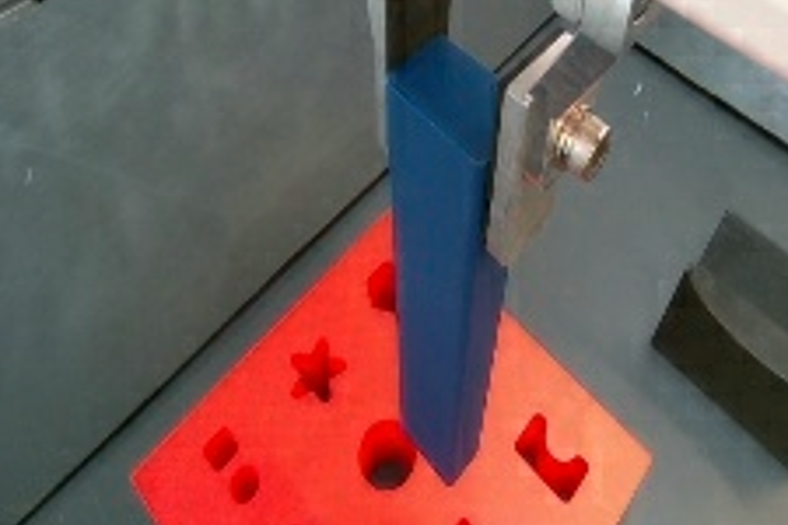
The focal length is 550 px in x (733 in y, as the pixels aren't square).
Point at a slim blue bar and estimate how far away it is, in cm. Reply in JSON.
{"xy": [443, 103], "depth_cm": 13.2}
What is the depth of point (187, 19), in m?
0.41
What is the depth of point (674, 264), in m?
0.46
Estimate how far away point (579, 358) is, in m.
0.42
